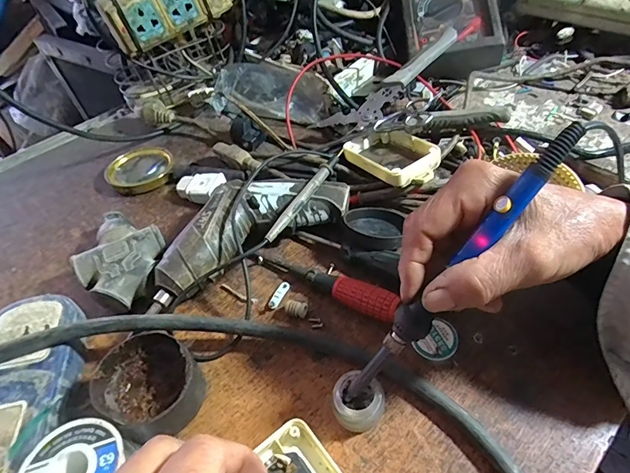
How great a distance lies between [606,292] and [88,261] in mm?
373

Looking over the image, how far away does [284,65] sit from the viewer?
1.710 ft

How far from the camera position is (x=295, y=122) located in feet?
1.632

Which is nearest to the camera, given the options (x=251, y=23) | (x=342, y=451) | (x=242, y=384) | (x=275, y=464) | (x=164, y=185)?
(x=275, y=464)

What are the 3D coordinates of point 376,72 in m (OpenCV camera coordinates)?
(0.079, -0.207, 0.512)

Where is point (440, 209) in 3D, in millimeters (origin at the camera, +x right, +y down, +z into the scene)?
(70, -15, 223)

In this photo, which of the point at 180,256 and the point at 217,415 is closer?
the point at 217,415

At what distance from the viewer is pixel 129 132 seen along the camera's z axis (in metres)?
0.522

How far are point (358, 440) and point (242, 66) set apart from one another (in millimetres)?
427

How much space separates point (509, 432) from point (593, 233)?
137mm

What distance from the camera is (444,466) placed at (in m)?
0.246

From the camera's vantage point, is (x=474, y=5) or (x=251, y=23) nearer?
(x=474, y=5)

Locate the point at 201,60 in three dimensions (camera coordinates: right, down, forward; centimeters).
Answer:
(-15.9, -25.1, 60.4)

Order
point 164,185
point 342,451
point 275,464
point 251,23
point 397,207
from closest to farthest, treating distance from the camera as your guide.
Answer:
point 275,464
point 342,451
point 397,207
point 164,185
point 251,23

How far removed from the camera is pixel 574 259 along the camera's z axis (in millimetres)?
210

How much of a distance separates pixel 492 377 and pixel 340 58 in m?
0.395

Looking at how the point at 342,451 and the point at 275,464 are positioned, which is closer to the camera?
the point at 275,464

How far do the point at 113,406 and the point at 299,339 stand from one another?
0.124 meters

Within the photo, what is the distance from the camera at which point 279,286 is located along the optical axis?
0.342 metres

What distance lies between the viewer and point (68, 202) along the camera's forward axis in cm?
44.8

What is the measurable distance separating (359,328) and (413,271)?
9.9 cm

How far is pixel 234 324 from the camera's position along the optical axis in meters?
0.301

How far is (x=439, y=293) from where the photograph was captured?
0.705 feet
